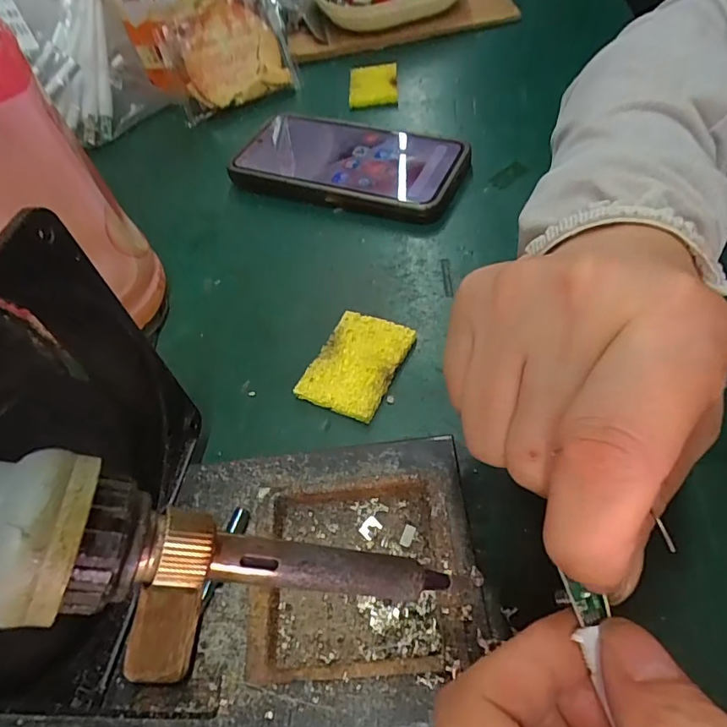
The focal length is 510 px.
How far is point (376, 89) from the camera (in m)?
0.41
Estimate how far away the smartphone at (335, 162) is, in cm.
34.2
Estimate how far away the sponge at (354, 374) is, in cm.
25.1
